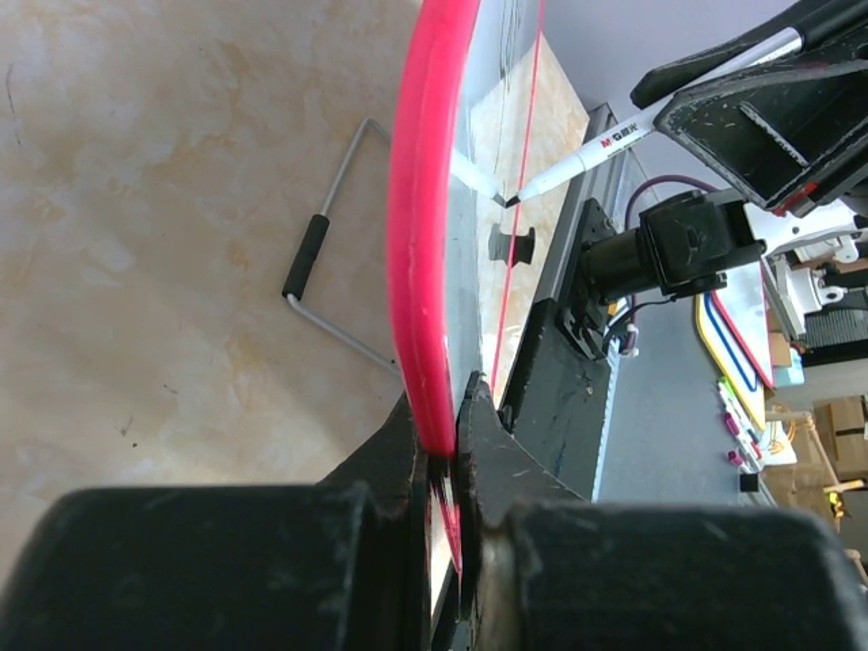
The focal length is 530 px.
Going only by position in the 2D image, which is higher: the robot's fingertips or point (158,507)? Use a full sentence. In the 2D image, the robot's fingertips appear higher than point (158,507).
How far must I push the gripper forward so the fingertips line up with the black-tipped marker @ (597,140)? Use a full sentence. The gripper's remaining advance to be level with the black-tipped marker @ (597,140) is 11.4 cm.
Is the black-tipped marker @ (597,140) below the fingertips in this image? No.
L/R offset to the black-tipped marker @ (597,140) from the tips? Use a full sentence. Centering the tool tip on the black-tipped marker @ (597,140) calls for a sideways translation of 6.1 cm to the right.
